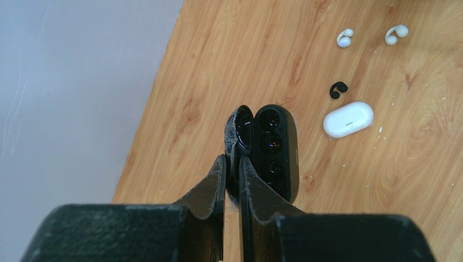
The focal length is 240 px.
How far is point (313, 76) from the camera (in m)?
0.39
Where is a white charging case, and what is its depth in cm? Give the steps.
Pixel: (349, 119)
Endpoints: (343, 106), (353, 132)
Size in the image = √((353 − 343)² + (132 − 106)²) = 28 px
Real size ≈ 3.9 cm
Depth = focal length × real size / size in the image = 240 × 3.9 / 28 = 33.4 cm
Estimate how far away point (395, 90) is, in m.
0.32
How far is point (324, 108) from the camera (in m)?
0.37
